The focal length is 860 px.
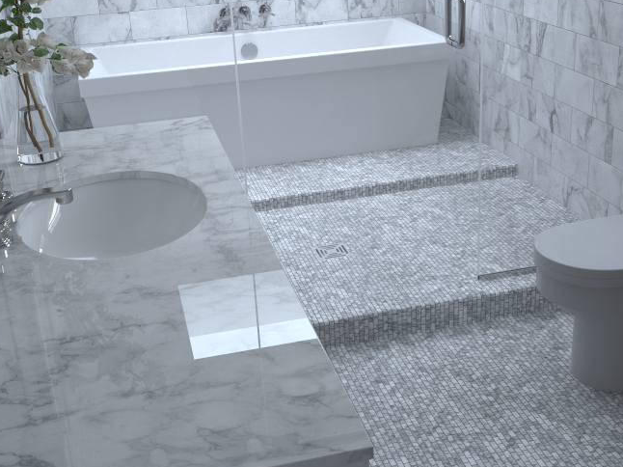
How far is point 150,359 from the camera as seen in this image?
4.32 ft

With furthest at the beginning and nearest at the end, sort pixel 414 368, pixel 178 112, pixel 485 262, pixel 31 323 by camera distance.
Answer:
pixel 178 112 → pixel 485 262 → pixel 414 368 → pixel 31 323

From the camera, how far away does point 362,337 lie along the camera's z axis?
3.00 metres

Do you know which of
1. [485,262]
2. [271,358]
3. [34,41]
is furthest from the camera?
[485,262]

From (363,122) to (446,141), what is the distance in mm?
680

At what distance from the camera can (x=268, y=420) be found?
3.81 ft

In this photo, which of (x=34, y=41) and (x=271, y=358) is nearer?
(x=271, y=358)

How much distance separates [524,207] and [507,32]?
1.25 m

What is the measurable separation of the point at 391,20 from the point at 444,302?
13.0ft

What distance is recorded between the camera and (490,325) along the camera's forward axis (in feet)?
10.1

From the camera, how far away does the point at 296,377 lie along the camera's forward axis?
4.10ft

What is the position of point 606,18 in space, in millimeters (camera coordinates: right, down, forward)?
(1889, -1375, 5420)

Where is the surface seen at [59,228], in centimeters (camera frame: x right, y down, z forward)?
(-60, -1, 205)

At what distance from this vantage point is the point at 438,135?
6158 millimetres

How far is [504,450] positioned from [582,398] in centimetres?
37

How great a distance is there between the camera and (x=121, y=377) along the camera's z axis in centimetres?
127

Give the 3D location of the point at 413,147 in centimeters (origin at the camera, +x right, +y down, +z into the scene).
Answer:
(71, -60, 595)

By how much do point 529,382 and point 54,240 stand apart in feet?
5.09

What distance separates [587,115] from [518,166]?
2.02 feet

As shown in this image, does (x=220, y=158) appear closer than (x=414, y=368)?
Yes

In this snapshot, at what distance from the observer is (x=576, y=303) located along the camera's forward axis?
250 cm

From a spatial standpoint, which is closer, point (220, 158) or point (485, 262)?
point (220, 158)

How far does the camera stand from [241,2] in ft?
20.8
